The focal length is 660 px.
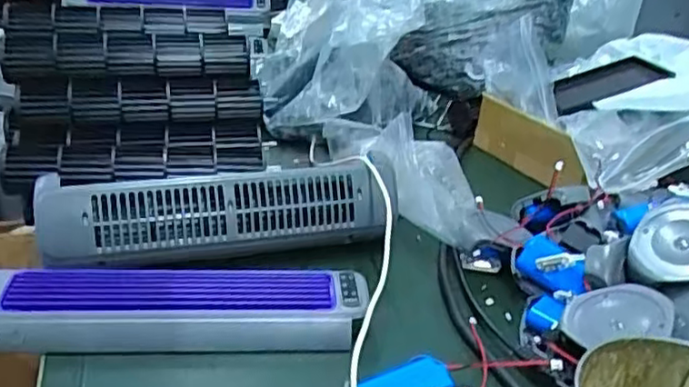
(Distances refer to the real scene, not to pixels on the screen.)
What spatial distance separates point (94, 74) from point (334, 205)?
0.813 ft

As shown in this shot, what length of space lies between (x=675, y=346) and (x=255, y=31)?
2.360 ft

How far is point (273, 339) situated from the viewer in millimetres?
494

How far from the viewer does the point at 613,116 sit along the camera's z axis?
2.451ft

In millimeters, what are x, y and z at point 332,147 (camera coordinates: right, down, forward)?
(-14, -53, 773)

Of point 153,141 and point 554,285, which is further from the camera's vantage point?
point 153,141

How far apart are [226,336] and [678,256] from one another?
34.7 centimetres

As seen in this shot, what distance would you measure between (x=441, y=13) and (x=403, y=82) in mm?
117

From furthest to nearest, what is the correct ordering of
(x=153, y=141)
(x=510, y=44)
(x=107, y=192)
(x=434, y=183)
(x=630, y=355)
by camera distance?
(x=510, y=44)
(x=434, y=183)
(x=153, y=141)
(x=107, y=192)
(x=630, y=355)

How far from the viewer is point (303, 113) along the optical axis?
2.535ft

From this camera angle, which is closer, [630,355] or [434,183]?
[630,355]

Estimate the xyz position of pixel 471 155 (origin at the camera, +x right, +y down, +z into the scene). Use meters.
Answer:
(0.154, -0.046, 0.812)

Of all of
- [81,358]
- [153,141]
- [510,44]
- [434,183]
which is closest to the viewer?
[81,358]

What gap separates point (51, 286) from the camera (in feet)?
1.644

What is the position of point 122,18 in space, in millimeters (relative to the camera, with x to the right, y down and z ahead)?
(-226, -177, 673)

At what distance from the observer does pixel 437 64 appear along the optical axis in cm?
92.7

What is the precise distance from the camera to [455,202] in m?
0.681

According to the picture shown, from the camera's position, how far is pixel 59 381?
45.2 cm

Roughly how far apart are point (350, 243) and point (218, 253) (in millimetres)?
121

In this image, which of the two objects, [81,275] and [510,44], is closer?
[81,275]

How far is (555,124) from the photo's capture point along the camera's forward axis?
72.5 centimetres

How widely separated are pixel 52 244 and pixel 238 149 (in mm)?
187

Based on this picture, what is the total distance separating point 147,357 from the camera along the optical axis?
476 millimetres
